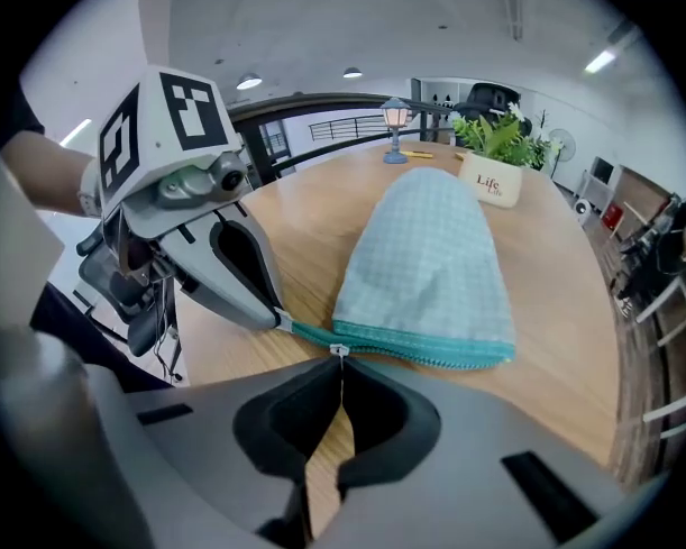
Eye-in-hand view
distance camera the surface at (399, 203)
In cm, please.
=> 14.1 cm
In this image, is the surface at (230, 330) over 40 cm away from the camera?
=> no
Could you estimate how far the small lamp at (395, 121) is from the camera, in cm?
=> 35.1 cm
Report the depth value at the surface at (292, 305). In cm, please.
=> 15.7 cm
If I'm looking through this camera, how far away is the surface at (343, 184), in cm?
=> 35.5 cm
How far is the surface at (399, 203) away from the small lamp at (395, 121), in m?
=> 0.415 m
